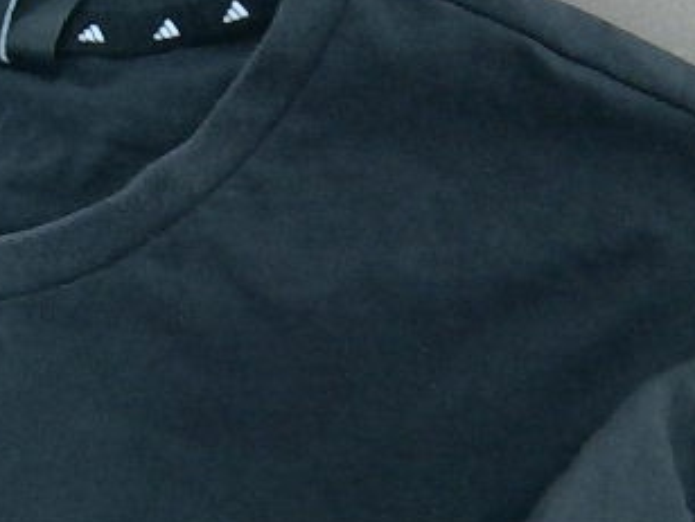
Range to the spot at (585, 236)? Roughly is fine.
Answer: About 25 cm.
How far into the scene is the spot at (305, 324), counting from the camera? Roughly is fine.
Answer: About 25 cm.
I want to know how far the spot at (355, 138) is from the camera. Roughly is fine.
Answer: About 26 cm.
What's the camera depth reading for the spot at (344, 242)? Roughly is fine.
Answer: About 25 cm.
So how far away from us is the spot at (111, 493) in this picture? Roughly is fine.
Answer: About 25 cm.
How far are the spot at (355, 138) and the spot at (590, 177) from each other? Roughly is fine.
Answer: About 6 cm.
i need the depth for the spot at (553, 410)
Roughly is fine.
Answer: About 24 cm.
